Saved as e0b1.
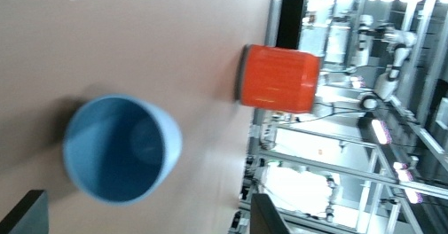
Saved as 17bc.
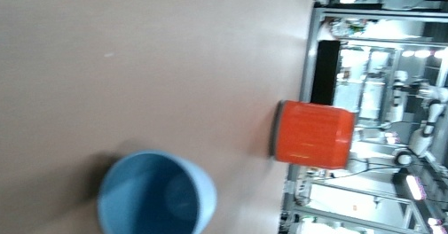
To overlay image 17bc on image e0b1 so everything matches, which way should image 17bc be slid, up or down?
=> up
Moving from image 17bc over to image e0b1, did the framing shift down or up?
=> down
